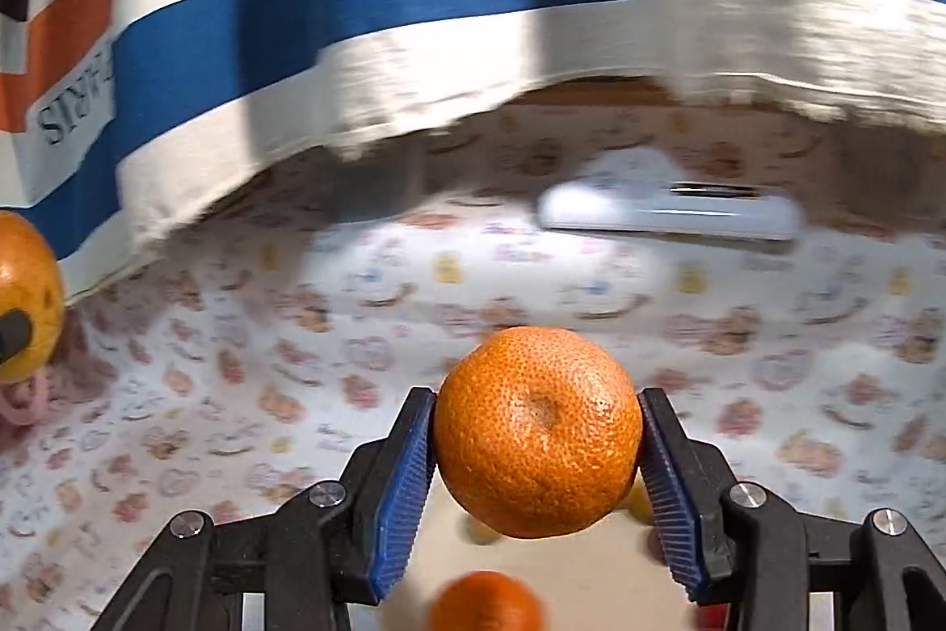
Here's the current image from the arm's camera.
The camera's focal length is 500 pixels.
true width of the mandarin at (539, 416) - 5 centimetres
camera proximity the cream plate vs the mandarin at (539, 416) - the mandarin
